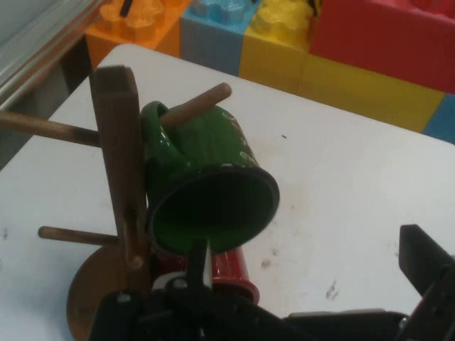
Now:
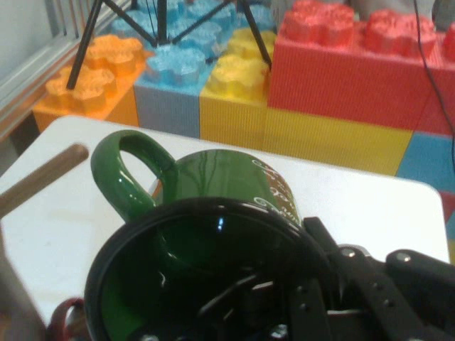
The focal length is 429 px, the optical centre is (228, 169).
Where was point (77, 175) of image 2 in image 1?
hidden
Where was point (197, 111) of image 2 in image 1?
[239, 50]
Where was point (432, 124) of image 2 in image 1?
out of view
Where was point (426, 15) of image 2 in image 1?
out of view
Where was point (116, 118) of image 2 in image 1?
[164, 49]
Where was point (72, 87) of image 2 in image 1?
[125, 15]
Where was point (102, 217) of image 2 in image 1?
hidden
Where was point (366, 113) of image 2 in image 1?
[404, 69]
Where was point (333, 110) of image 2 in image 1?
[372, 63]
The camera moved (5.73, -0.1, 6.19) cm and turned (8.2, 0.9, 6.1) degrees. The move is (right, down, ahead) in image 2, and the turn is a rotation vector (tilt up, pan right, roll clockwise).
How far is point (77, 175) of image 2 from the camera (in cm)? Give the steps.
Match in image 1: hidden, so can't triangulate
Estimated depth ≈ 60.6 cm
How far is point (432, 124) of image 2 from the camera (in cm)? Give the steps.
Match in image 1: out of view, so can't triangulate
Estimated depth ≈ 86.8 cm
